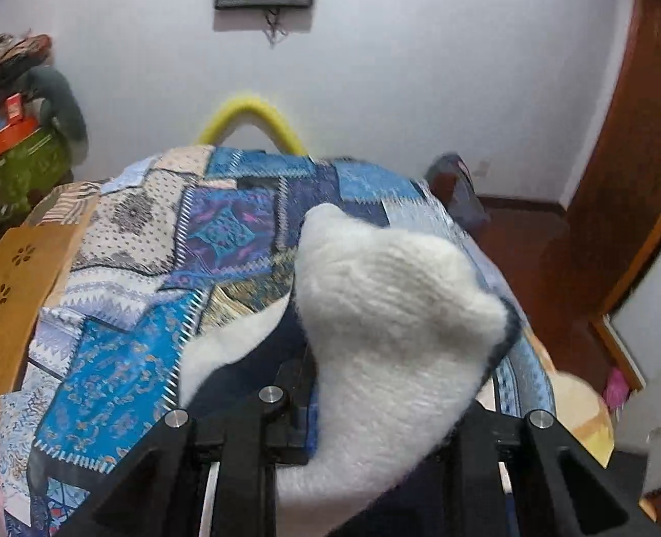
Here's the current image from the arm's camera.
estimated depth of the surface at (621,190) (centimeters) ... 124.6
depth reading for the surface at (339,11) (centimeters) ... 97.1
the surface at (484,152) depth value (centimeters) ... 153.5
the surface at (479,120) camera distance (centimeters) ... 139.1
